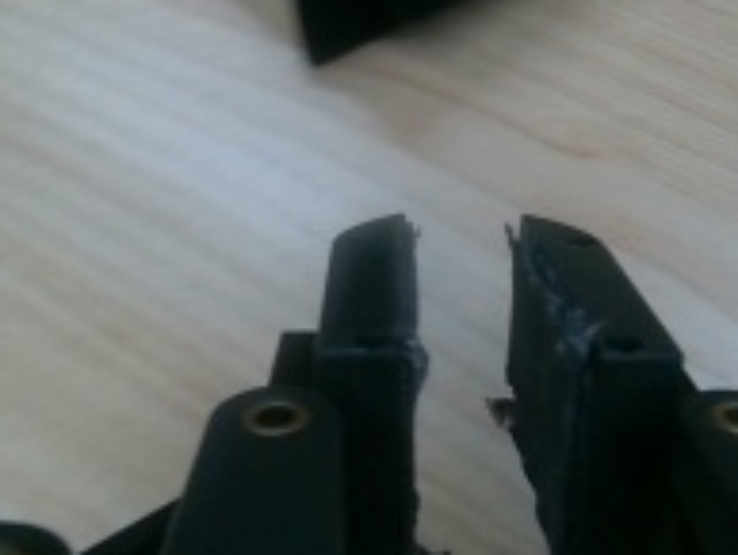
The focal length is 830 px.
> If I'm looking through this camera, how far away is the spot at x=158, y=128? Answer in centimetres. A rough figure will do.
16 centimetres, roughly.
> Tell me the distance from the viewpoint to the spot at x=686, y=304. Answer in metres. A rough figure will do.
It's about 0.15 metres away.
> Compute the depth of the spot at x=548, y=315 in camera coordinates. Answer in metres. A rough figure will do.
That's 0.08 metres.
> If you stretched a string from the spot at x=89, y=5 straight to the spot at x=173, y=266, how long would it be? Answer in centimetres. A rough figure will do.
It comes to 6 centimetres.
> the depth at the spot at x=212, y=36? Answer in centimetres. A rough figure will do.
Around 17 centimetres.
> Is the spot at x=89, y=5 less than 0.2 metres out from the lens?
Yes
